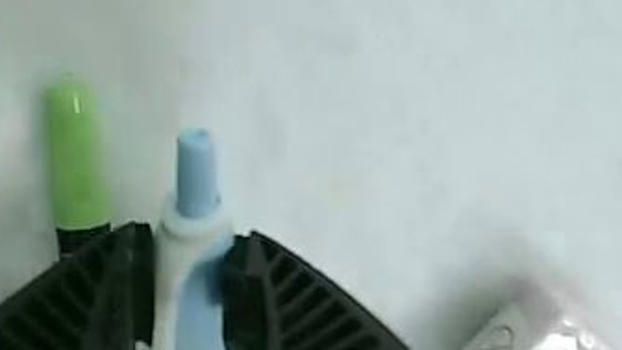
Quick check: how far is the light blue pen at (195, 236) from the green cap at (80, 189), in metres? 0.042
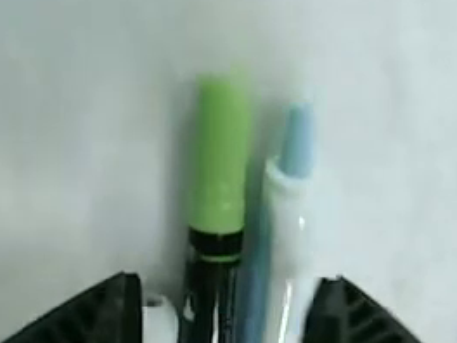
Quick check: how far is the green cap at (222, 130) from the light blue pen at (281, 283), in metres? 0.034
